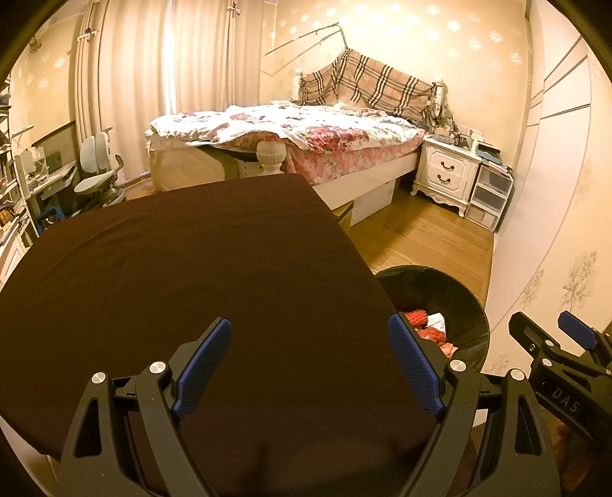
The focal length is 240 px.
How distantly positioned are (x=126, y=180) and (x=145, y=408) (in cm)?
299.0

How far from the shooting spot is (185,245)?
0.953 ft

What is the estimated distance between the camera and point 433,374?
0.067 meters

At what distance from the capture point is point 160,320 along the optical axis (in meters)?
0.195

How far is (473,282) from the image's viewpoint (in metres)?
1.077

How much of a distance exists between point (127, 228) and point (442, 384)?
46.0 centimetres

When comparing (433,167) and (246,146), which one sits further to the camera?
(433,167)

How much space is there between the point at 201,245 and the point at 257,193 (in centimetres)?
17.0

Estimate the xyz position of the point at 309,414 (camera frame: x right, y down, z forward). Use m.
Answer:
(0.002, 0.113, 0.142)

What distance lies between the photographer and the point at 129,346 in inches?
6.56

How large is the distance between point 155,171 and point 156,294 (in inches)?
82.88

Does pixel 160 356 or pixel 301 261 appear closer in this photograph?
pixel 160 356

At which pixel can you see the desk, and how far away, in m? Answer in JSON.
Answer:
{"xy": [191, 267], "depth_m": 0.257}

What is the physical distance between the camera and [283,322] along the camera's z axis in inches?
8.07

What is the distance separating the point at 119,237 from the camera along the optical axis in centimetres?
30.4

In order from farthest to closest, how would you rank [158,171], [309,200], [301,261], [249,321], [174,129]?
[158,171] > [174,129] > [309,200] > [301,261] > [249,321]

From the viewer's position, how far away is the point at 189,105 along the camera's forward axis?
2.119m

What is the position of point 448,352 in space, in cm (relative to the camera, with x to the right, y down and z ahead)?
(25.3, 17.0, 34.1)
